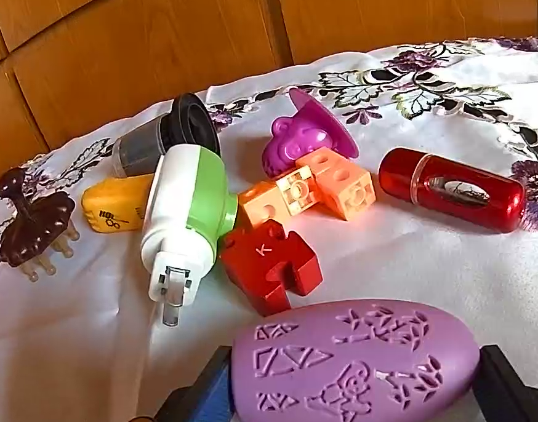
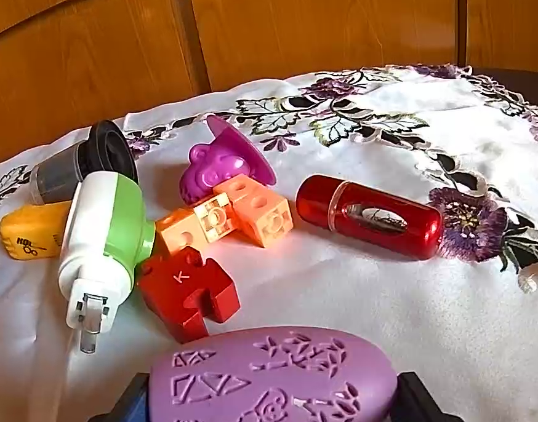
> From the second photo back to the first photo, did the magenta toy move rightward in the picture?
yes
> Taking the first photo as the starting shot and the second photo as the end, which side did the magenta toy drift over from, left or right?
right
